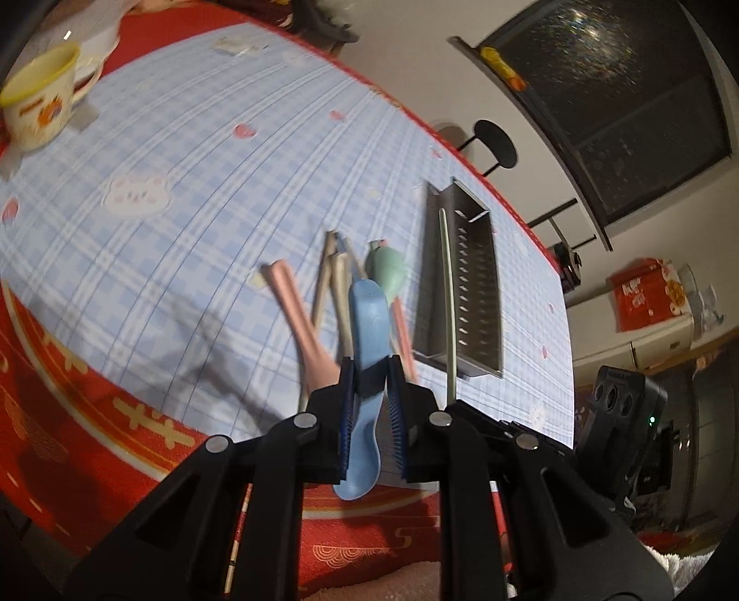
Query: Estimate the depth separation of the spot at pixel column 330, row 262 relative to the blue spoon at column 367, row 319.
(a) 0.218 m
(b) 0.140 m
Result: (b)
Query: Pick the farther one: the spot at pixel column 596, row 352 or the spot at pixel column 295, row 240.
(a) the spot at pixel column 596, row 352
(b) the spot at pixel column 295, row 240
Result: (a)
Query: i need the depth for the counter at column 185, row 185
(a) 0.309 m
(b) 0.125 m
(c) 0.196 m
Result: (c)
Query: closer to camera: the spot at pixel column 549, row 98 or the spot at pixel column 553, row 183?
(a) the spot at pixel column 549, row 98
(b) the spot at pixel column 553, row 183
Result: (a)
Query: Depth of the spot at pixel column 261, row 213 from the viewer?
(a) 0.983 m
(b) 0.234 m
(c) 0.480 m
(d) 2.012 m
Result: (b)
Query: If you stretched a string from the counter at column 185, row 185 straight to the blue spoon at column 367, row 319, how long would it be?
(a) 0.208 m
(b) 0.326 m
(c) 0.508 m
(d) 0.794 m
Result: (a)
